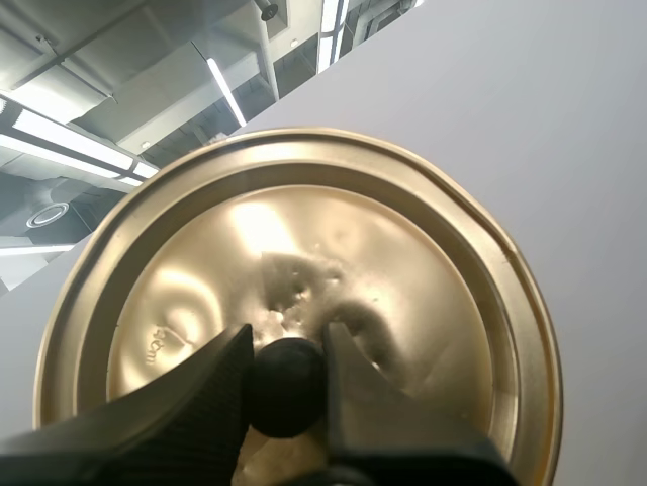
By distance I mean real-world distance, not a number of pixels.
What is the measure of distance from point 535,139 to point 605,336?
0.186 meters

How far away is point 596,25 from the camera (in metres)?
0.397

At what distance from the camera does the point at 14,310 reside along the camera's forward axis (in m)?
0.299

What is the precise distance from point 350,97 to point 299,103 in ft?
0.161

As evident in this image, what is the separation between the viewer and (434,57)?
15.20 inches

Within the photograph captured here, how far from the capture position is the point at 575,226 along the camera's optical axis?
34.7 centimetres

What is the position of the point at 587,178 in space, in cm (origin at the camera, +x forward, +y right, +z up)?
(35.7, 23.6, 5.7)

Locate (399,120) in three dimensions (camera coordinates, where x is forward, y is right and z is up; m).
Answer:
(0.378, 0.067, 0.115)

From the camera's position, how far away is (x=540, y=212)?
352 mm

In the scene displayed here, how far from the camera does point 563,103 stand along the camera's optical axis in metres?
0.383

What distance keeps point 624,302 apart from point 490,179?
152mm

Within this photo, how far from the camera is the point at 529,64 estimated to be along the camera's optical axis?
1.283 feet

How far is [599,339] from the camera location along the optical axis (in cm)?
32.4

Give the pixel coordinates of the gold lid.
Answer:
(404, 263)

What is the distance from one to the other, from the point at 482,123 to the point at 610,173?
12.3cm
